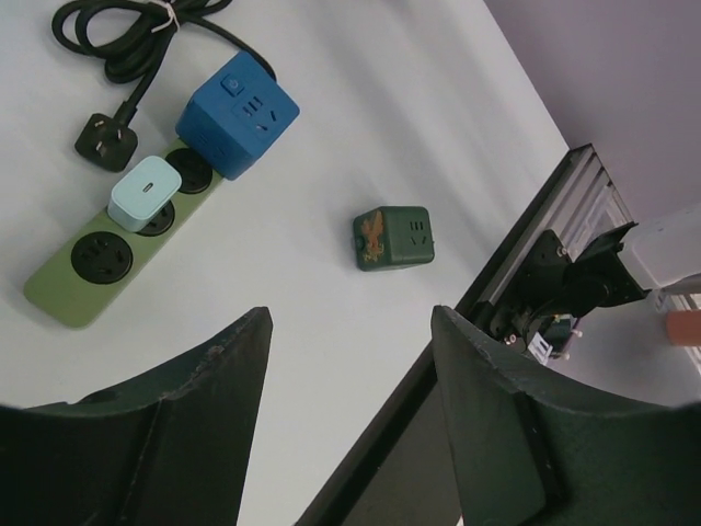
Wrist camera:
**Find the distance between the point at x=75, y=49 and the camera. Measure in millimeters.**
320 millimeters.

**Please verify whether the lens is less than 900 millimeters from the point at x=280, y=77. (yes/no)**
Yes.

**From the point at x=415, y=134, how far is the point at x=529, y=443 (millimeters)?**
477 millimeters.

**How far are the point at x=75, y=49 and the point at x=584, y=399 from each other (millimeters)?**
399 millimeters.

